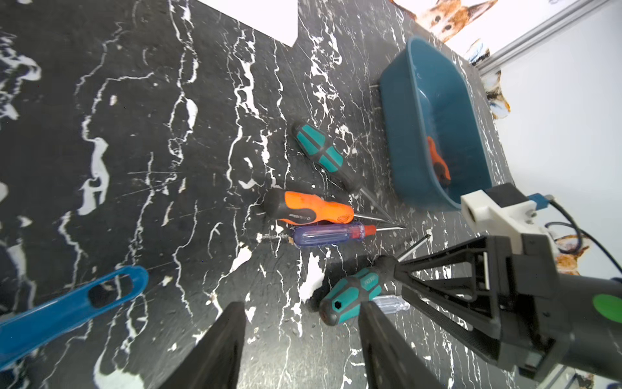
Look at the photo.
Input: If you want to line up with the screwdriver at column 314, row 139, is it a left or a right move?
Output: With the gripper as reference, the screwdriver at column 314, row 139 sits to the right.
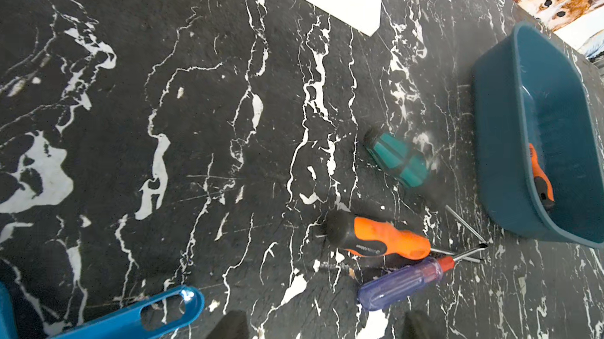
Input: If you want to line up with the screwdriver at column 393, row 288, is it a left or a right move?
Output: With the gripper as reference, the screwdriver at column 393, row 288 sits to the right.
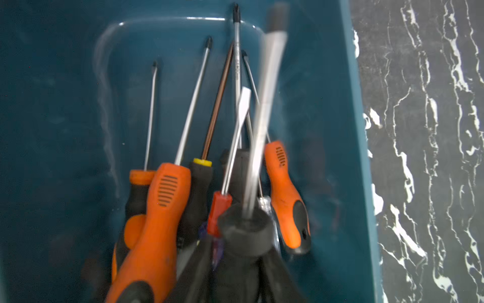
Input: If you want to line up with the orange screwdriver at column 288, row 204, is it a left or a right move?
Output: With the gripper as reference, the orange screwdriver at column 288, row 204 sits to the right.
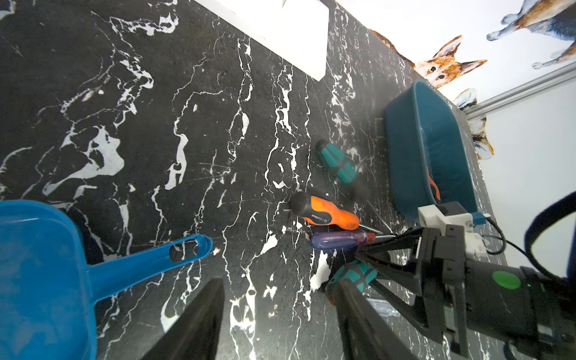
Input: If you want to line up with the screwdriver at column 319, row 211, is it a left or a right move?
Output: With the gripper as reference, the screwdriver at column 319, row 211 sits to the right.
